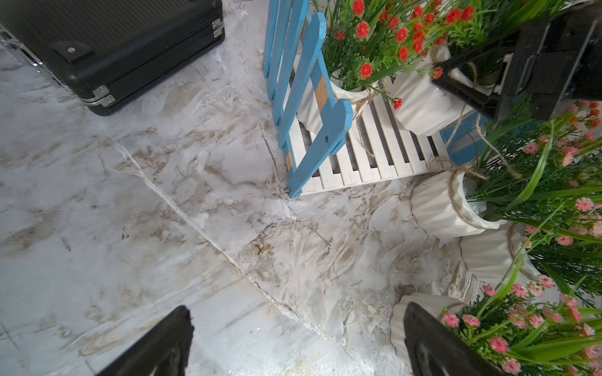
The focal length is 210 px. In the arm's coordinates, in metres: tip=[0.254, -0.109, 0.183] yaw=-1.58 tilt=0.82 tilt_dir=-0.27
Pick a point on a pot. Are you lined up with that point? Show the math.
Pot: pixel (440, 220)
Going straight down, the gripper lands at: (260, 285)
Offset right in the image ≈ 0.237 m
Offset up in the image ≈ 0.076 m
Image right, in the arm's axes = (cos(yaw), sin(yaw)) = (cos(-1.58), sin(-1.58)) = (-0.009, -1.000)
Image up, in the arm's axes = (-sin(yaw), cos(yaw)) = (1.000, -0.009)
Move = offset right × image right + offset up × image up = 0.237 × (-0.009, -1.000) + 0.076 × (1.000, -0.009) = (0.074, -0.238) m
Goal = tip + move = (0.254, -0.109) + (0.074, -0.238) = (0.328, -0.347) m
Distance to move = √(0.074² + (-0.238)²) = 0.249 m
Lined up (within 0.02 m)? 0.249 ≥ 0.02, so no
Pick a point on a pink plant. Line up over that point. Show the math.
Pink plant: pixel (452, 320)
Going straight down, the gripper lands at: (260, 285)
Offset right in the image ≈ 0.146 m
Offset up in the image ≈ -0.021 m
Image right, in the arm's axes = (cos(yaw), sin(yaw)) = (cos(-1.58), sin(-1.58)) = (-0.009, -1.000)
Image up, in the arm's axes = (-sin(yaw), cos(yaw)) = (1.000, -0.009)
Move = offset right × image right + offset up × image up = 0.146 × (-0.009, -1.000) + (-0.021) × (1.000, -0.009) = (-0.022, -0.146) m
Goal = tip + move = (0.254, -0.109) + (-0.022, -0.146) = (0.232, -0.255) m
Distance to move = √((-0.022)² + (-0.146)²) = 0.148 m
Lined up before the move (within 0.02 m)? 0.148 ≥ 0.02, so no
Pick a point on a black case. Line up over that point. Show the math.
Black case: pixel (103, 46)
Going straight down, the gripper lands at: (260, 285)
Offset right in the image ≈ -0.178 m
Offset up in the image ≈ 0.224 m
Image right, in the arm's axes = (cos(yaw), sin(yaw)) = (cos(-1.58), sin(-1.58)) = (-0.009, -1.000)
Image up, in the arm's axes = (-sin(yaw), cos(yaw)) = (1.000, -0.009)
Move = offset right × image right + offset up × image up = -0.178 × (-0.009, -1.000) + 0.224 × (1.000, -0.009) = (0.226, 0.176) m
Goal = tip + move = (0.254, -0.109) + (0.226, 0.176) = (0.480, 0.067) m
Distance to move = √(0.226² + 0.176²) = 0.286 m
Lined up before the move (within 0.02 m)? 0.286 ≥ 0.02, so no
